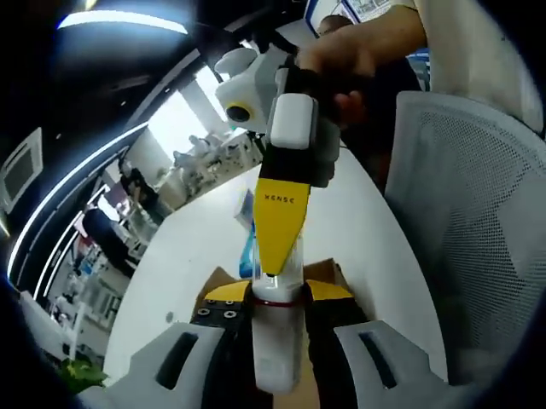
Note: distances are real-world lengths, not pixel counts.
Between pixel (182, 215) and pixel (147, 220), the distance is 182 centimetres.
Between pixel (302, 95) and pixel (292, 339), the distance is 14 centimetres.
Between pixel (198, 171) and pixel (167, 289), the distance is 384 centimetres.
